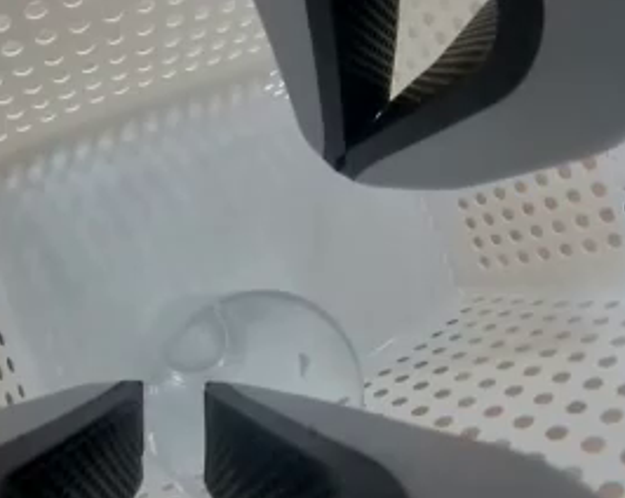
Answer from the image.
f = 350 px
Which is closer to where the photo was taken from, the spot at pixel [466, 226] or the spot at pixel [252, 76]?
The spot at pixel [252, 76]

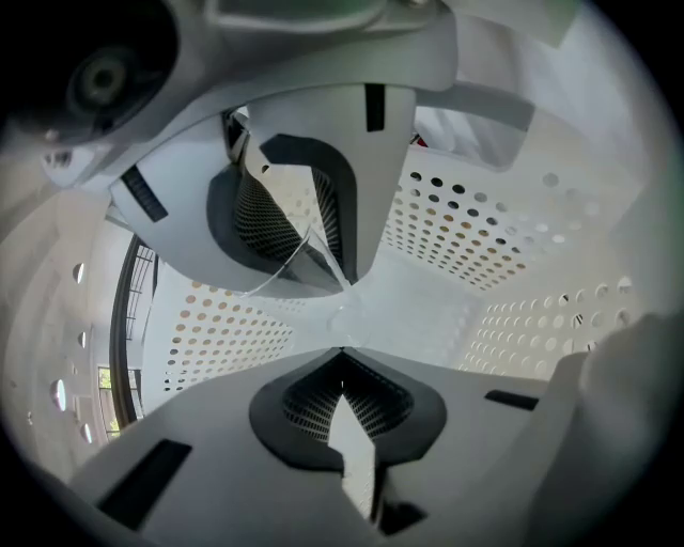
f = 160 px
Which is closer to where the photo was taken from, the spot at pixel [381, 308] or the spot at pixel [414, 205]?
The spot at pixel [414, 205]

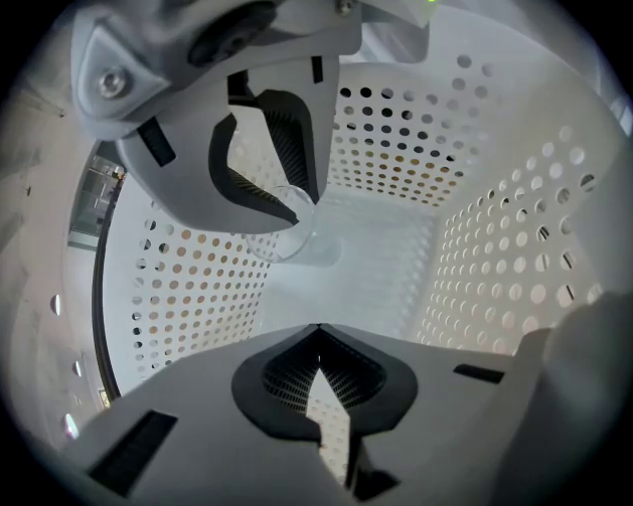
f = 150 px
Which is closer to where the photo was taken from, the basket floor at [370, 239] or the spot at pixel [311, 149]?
The spot at pixel [311, 149]

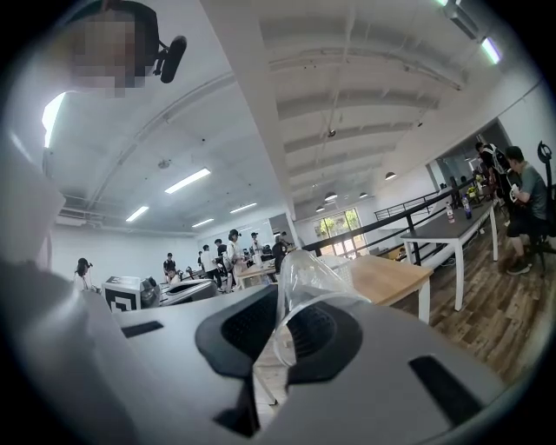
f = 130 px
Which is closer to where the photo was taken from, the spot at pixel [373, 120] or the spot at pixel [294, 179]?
The spot at pixel [373, 120]

